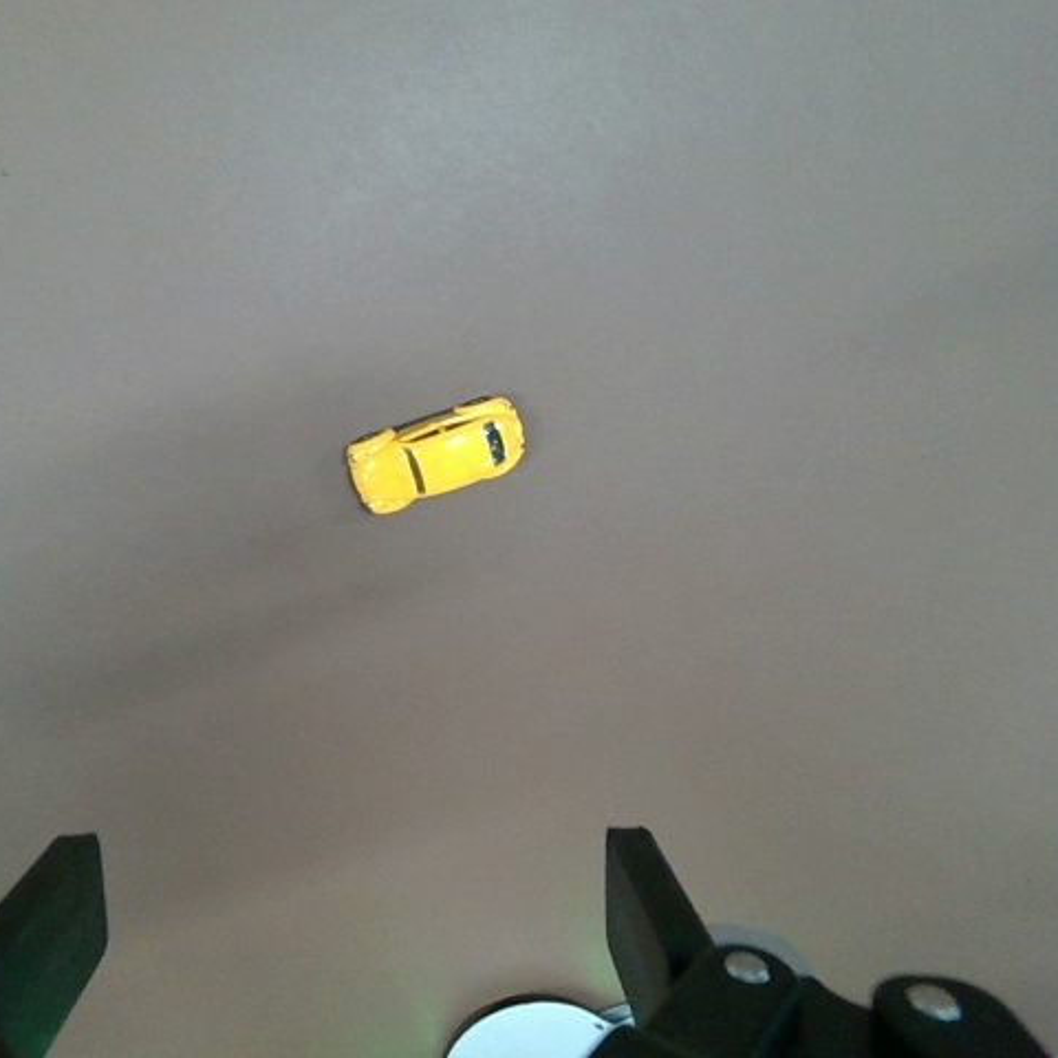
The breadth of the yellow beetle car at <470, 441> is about 4.6 cm.
